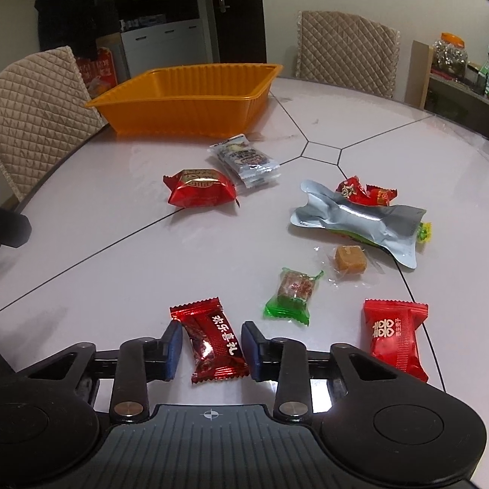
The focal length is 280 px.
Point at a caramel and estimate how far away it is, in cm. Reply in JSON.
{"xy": [350, 258], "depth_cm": 18.7}
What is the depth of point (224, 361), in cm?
15.7
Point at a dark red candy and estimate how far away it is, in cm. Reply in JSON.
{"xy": [214, 343], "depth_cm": 16.1}
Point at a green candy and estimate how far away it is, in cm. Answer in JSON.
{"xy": [292, 297], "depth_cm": 17.2}
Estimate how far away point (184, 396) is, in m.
0.154
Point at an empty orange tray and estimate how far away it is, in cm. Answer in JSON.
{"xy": [249, 98], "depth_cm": 27.6}
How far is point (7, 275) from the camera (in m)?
0.239
